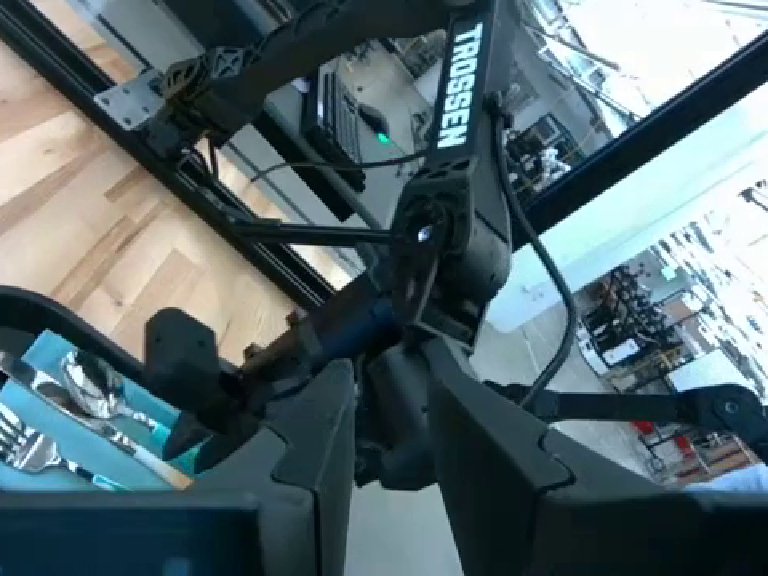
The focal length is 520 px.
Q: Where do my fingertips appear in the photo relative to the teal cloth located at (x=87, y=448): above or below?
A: Above
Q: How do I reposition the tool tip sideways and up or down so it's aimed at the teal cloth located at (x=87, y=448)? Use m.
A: left: 0.192; down: 0.169
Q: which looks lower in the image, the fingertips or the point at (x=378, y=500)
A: The point at (x=378, y=500)
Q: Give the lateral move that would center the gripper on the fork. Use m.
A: left: 0.218
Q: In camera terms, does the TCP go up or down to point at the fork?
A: down
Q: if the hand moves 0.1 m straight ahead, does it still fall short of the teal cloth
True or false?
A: True
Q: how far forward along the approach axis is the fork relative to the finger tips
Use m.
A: 0.180
